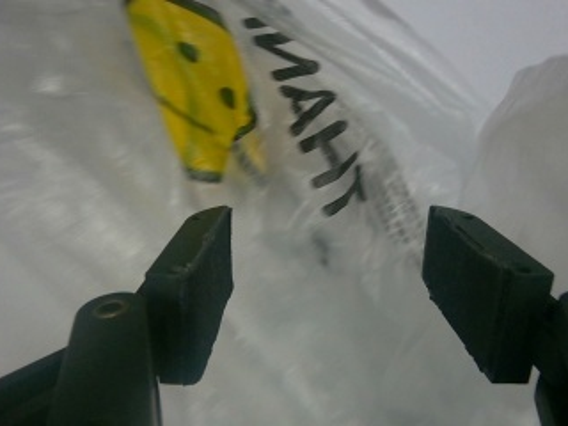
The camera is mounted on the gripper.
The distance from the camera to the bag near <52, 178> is 0.210 meters.
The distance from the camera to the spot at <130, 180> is 0.208 meters.
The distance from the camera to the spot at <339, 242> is 0.199 meters.
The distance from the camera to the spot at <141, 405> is 0.049 meters.
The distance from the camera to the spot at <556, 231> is 0.199 meters.
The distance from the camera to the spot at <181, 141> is 0.181 meters.
